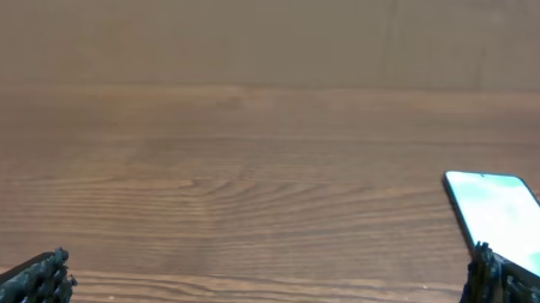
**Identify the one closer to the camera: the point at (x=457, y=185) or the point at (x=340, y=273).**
point at (x=340, y=273)

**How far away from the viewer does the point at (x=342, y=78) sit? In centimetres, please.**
61.7

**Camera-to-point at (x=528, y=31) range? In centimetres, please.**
57.5

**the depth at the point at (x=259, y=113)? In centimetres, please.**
54.0

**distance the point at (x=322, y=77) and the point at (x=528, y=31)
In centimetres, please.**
30.4

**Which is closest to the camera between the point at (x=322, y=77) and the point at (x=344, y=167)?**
point at (x=344, y=167)

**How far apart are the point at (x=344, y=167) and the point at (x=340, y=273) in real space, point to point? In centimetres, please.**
14.6

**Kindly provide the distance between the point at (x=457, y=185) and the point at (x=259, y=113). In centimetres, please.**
26.3

